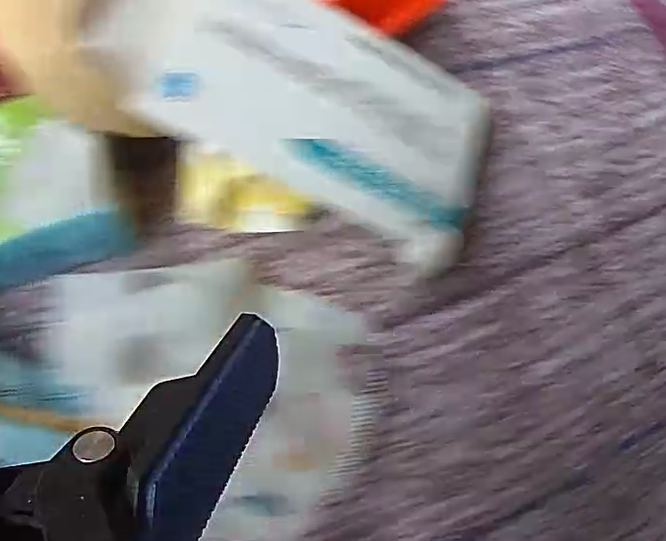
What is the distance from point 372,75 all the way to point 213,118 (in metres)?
0.054

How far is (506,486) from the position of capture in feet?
0.614

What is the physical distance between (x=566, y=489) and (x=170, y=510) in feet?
0.500

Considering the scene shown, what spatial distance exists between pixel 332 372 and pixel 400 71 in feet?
0.322

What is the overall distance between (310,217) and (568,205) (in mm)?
99

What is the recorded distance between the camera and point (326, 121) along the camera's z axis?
171 millimetres

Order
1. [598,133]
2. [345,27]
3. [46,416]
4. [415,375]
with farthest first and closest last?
[598,133]
[415,375]
[345,27]
[46,416]

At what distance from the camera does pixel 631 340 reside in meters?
0.204

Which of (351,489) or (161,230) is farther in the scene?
(161,230)

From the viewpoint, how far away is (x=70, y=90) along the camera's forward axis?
167 millimetres

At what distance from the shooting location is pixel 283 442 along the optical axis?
0.177m

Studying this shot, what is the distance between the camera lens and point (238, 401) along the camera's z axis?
0.103 metres

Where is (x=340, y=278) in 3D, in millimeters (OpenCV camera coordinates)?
(3, 3, 206)

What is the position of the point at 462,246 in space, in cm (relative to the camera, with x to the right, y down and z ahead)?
(4.6, -0.8, 21.2)

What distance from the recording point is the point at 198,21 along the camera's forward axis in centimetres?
15.7

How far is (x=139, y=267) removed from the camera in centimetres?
20.2

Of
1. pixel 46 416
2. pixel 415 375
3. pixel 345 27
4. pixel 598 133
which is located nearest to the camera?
pixel 46 416

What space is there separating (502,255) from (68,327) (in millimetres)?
148

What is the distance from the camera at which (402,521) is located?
0.600 feet

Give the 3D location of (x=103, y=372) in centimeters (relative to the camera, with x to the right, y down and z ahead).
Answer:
(-6.5, 3.0, 15.9)

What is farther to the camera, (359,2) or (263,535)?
(359,2)

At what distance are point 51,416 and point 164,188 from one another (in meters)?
0.093

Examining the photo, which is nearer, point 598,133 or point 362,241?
point 362,241
